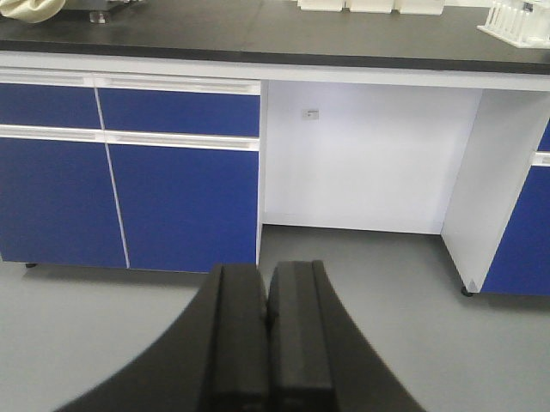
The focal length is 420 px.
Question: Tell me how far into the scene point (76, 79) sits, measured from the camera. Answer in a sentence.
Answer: The depth of point (76, 79) is 98.6 cm.

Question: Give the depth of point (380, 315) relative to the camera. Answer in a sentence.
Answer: Looking through the camera, point (380, 315) is about 121.1 cm away.

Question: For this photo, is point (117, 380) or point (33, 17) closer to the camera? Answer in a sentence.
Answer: Between point (117, 380) and point (33, 17), the one closer to the camera is point (117, 380).

